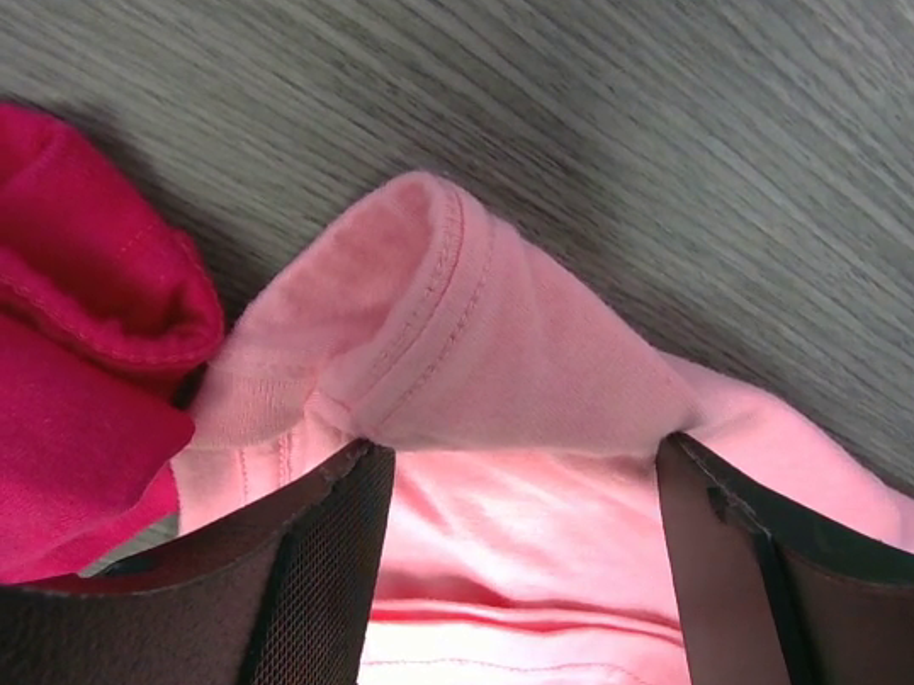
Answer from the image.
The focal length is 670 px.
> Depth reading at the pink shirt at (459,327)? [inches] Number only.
4.8
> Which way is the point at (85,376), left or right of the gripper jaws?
left
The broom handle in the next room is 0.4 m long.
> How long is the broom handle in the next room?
0.4 m
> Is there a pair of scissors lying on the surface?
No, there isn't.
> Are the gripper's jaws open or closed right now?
They are open.
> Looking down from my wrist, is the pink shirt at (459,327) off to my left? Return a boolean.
true
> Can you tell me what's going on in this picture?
Two dark gripper fingers are positioned at a crumpled light pink garment, with a deep magenta cloth beside it on a grey wood-grain surface.
